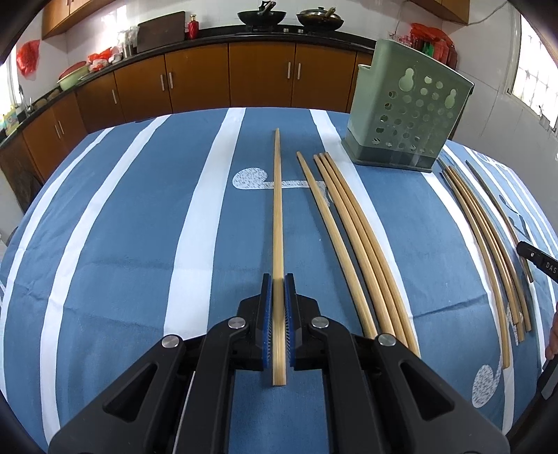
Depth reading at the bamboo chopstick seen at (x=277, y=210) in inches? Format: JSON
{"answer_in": 6.4}

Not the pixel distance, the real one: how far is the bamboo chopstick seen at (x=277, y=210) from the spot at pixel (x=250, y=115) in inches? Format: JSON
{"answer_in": 7.9}

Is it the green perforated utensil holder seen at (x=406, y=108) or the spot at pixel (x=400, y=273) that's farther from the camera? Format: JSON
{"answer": "green perforated utensil holder seen at (x=406, y=108)"}

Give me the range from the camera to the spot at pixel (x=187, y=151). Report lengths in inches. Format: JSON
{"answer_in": 8.7}

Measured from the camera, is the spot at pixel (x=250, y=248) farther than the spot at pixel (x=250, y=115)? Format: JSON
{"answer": false}

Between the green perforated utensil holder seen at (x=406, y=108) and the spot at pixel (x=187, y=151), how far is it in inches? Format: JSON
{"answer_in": 9.6}

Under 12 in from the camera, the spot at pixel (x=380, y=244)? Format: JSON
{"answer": true}

